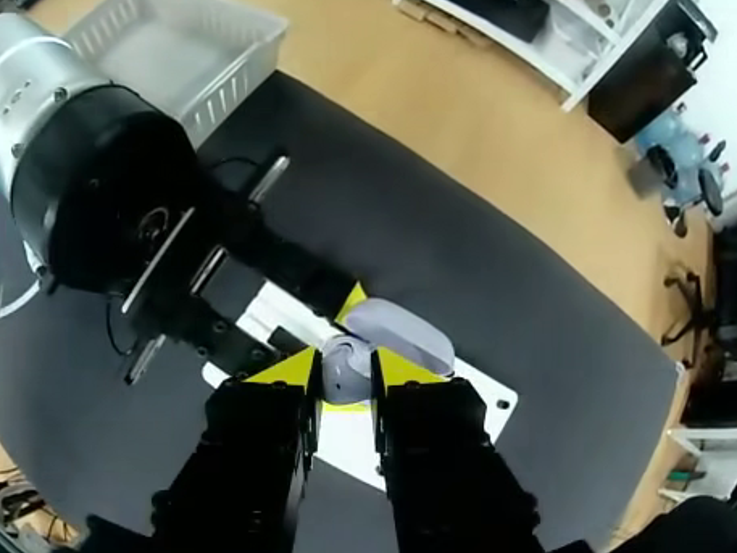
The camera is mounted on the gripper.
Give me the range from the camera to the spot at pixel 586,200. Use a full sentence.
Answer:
From the viewpoint of this photo, the spot at pixel 586,200 is 1392 mm away.
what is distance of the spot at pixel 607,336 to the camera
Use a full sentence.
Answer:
The camera sees the spot at pixel 607,336 at a depth of 393 mm.
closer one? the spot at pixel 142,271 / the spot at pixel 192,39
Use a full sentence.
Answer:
The spot at pixel 142,271 and the spot at pixel 192,39 differ in depth, and the closer of them is the spot at pixel 142,271.
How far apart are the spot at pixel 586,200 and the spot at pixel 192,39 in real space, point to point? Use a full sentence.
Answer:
Measured in 3D, the distance from the spot at pixel 586,200 to the spot at pixel 192,39 is 1679 mm.
